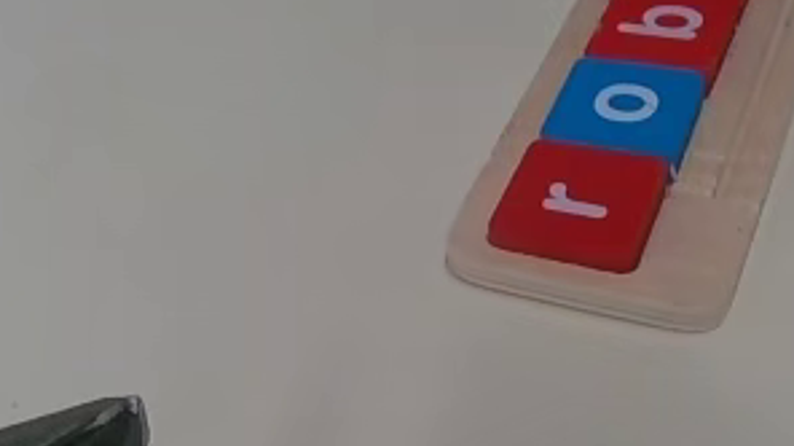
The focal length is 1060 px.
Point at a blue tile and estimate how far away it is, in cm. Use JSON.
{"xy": [615, 106], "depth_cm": 22.7}
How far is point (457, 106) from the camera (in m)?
0.245
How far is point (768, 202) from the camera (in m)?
0.213
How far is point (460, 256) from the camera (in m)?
0.215
